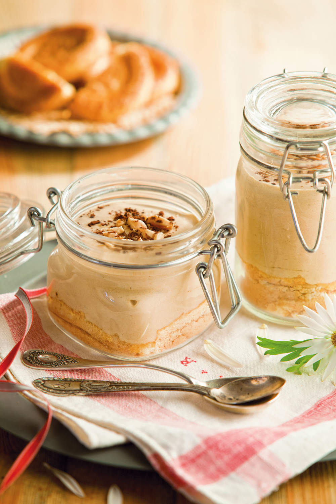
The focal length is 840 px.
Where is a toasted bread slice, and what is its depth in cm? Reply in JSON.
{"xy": [71, 51], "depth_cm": 81.4}
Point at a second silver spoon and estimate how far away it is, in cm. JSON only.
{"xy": [220, 393], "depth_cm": 44.1}
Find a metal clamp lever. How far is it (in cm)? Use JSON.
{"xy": [229, 277], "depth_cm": 46.5}
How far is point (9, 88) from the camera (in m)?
0.773
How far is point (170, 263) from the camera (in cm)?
44.6
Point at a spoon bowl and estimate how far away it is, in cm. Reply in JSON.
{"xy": [247, 389], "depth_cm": 44.2}
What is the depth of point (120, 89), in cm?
77.8
